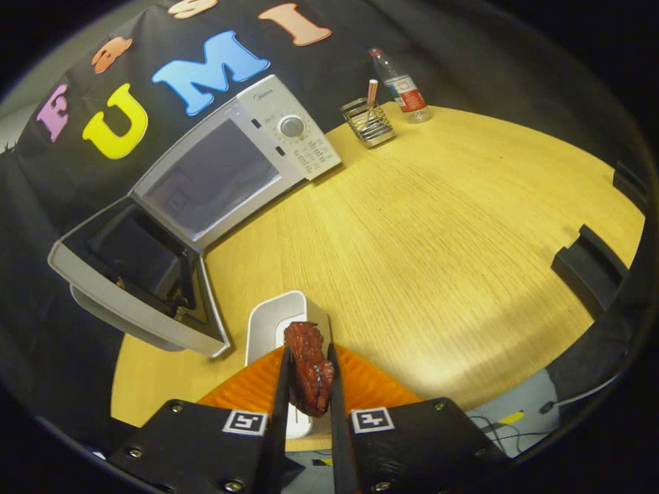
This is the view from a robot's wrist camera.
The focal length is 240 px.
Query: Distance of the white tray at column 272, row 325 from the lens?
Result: 23.8 centimeters.
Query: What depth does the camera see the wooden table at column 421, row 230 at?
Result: Around 24.0 centimeters.
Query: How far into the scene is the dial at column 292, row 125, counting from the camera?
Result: The camera is 35.8 centimeters from the dial at column 292, row 125.
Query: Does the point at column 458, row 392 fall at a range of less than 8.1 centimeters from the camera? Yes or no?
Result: no
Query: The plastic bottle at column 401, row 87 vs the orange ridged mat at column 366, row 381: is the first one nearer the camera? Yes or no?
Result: no
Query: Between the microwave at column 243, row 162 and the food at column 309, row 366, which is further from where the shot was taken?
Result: That would be the microwave.
